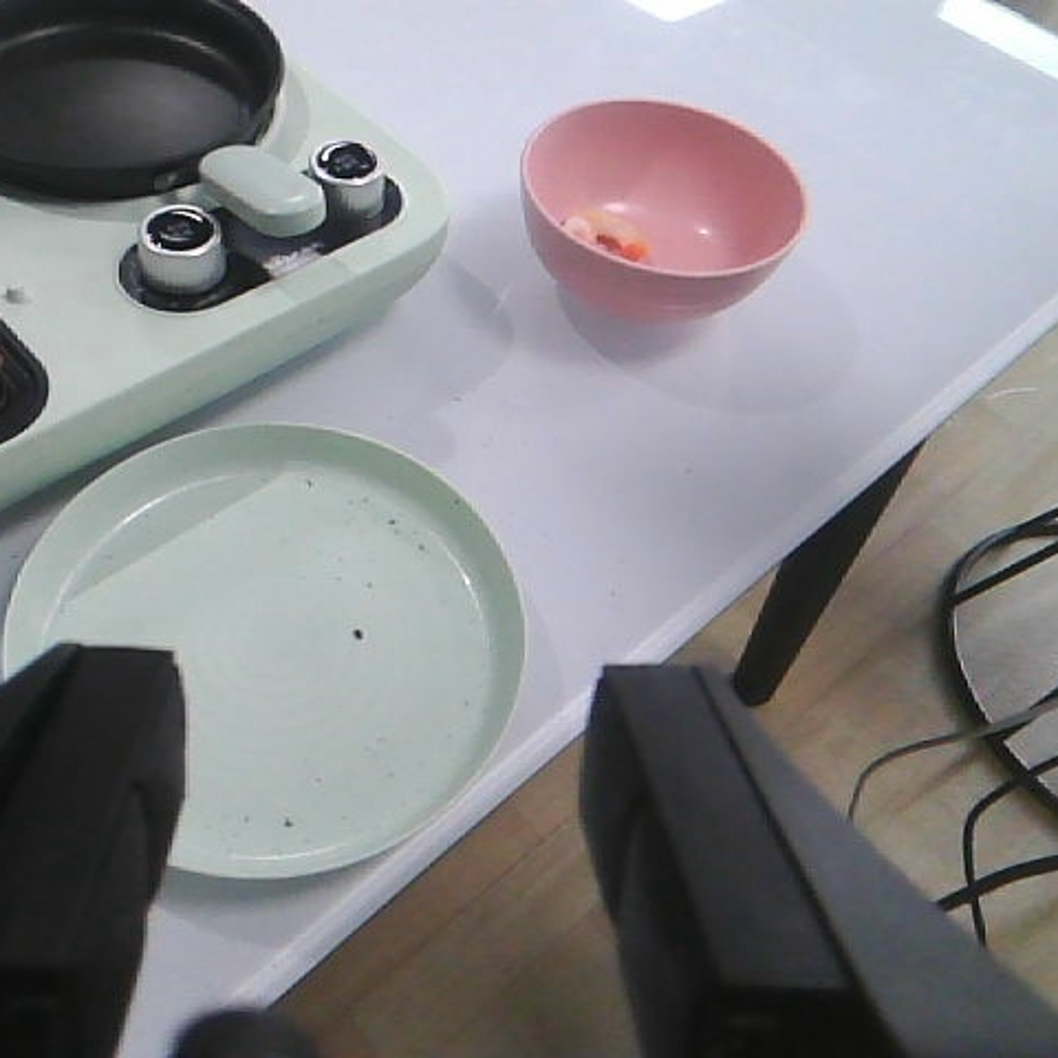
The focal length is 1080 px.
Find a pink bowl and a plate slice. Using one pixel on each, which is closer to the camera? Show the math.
Pink bowl: at (715, 203), depth ≈ 54.8 cm
Plate slice: at (329, 594), depth ≈ 41.6 cm
Compare the depths: 41.6 < 54.8
Closer: plate slice
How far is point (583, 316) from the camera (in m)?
0.53
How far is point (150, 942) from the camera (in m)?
0.34
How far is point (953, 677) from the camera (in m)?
1.33
